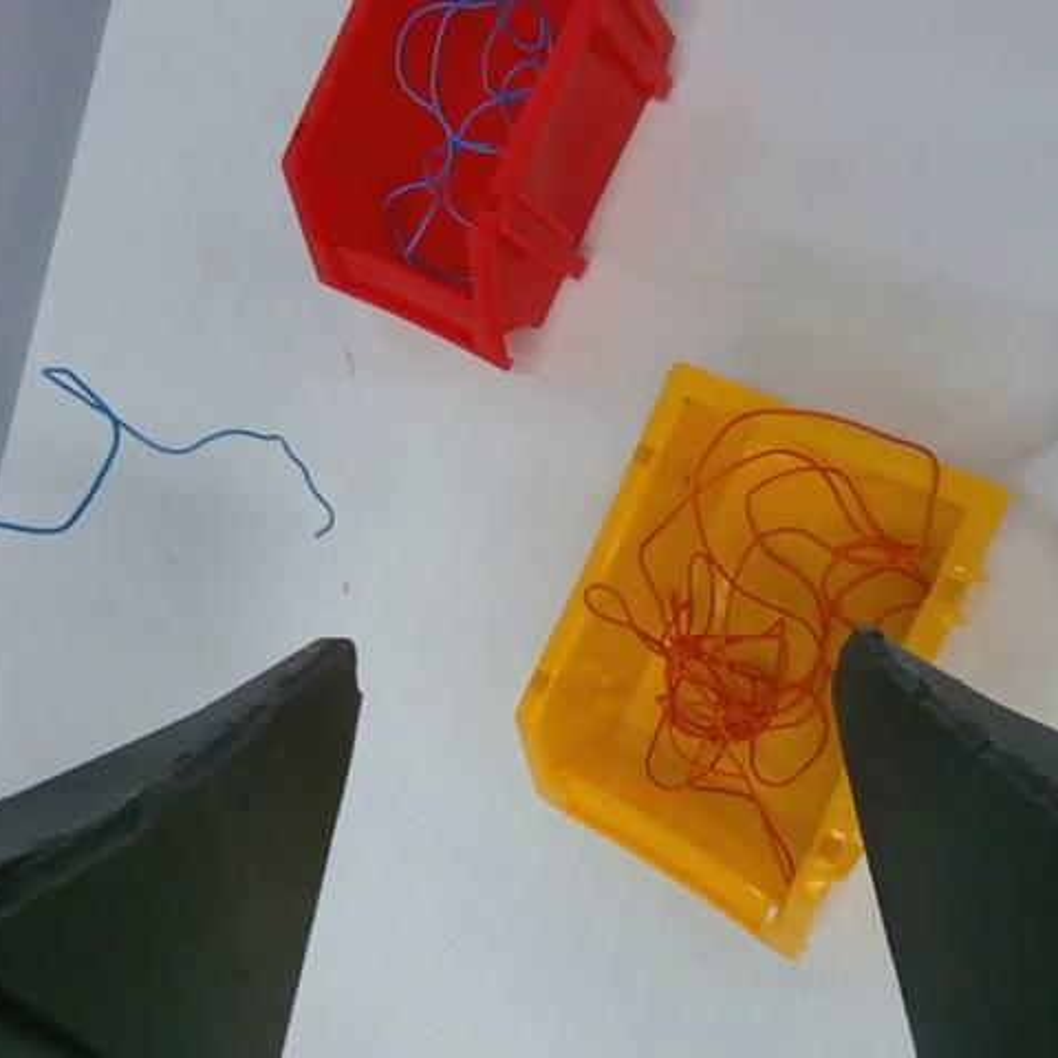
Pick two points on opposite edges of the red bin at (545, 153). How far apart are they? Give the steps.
Physical span ≈ 13.0 cm
Edges: (328, 66), (600, 195)
Span in the image = √((600 - 328)² + (195 - 66)²) = 301 px
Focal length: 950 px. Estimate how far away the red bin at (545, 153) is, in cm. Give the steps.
Depth = focal length × physical span / span in the image = 950 × 13.0 / 301 = 41.0 cm
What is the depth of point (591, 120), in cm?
39.5
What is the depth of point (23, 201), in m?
0.639
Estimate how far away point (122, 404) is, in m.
0.561
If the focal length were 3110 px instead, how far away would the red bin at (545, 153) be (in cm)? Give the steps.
Depth = focal length × physical span / span in the image = 3110 × 13.0 / 301 = 134.3 cm
